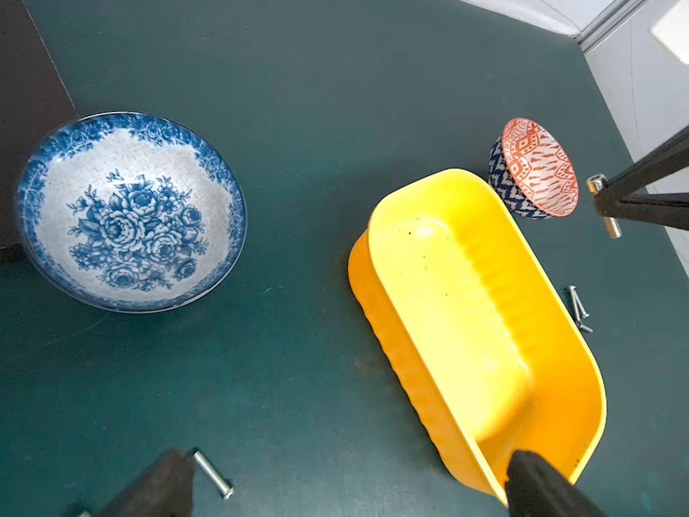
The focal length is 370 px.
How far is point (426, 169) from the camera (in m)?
0.405
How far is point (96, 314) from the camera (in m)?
0.230
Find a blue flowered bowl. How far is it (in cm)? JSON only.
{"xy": [132, 209], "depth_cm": 24.6}
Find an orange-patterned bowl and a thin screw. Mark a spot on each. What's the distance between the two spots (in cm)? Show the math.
Orange-patterned bowl: at (548, 184), depth ≈ 43.9 cm
Thin screw: at (223, 483), depth ≈ 22.9 cm
Difference across the image ≈ 38.2 cm
Depth difference = 43.9 - 22.9 = 21.0 cm
Distance = √(difference across the image² + depth difference²) = √(38.2² + 21.0²) = 43.6 cm
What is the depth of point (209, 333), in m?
0.255
